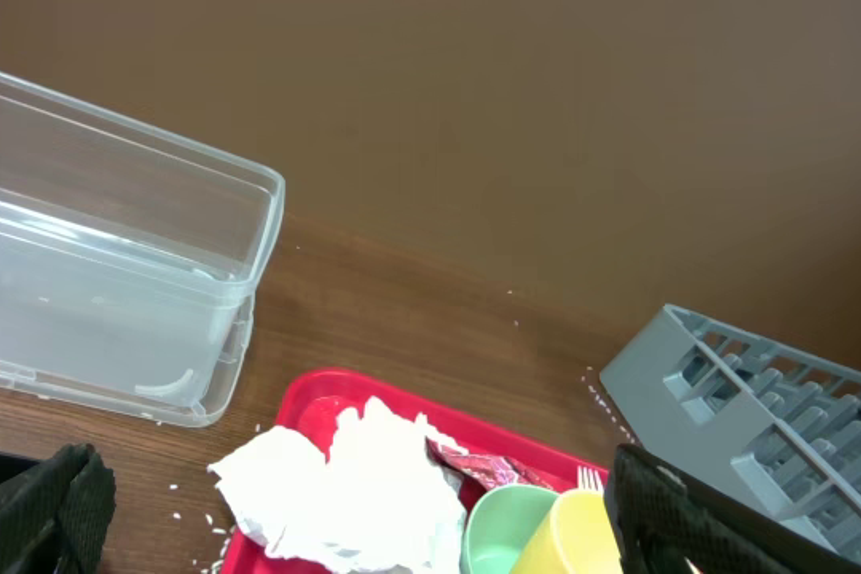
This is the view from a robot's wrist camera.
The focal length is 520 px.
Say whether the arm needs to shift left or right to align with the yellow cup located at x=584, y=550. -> right
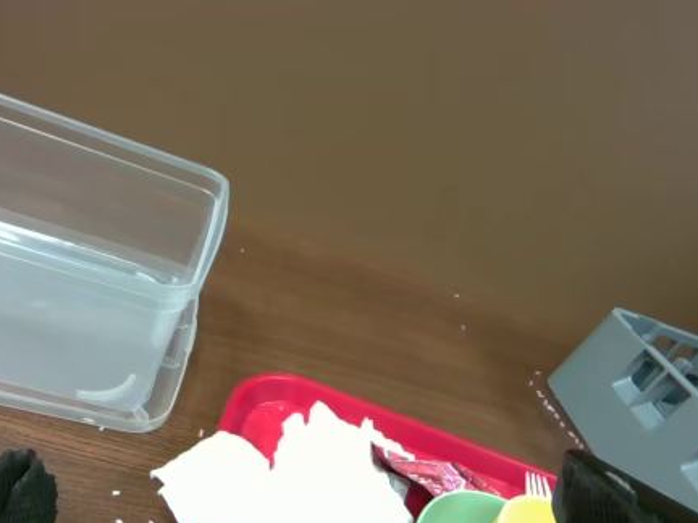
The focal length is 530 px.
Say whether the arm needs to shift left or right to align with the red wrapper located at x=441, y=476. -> right
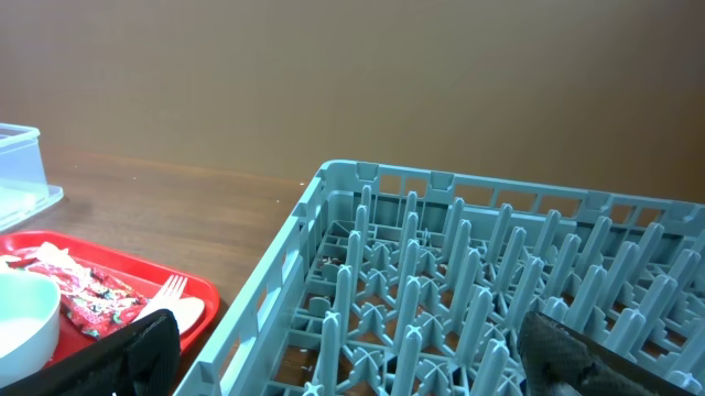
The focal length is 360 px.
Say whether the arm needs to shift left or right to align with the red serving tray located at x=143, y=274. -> left
